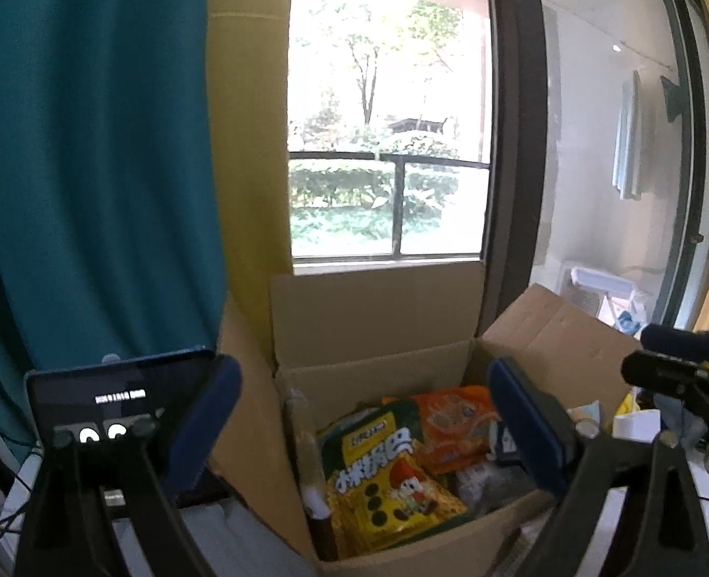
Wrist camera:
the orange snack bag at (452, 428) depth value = 325 mm.
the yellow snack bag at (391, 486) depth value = 237 mm.
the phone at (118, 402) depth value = 263 mm.
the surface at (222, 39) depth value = 179 mm.
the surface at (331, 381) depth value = 381 mm.
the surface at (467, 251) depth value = 2121 mm.
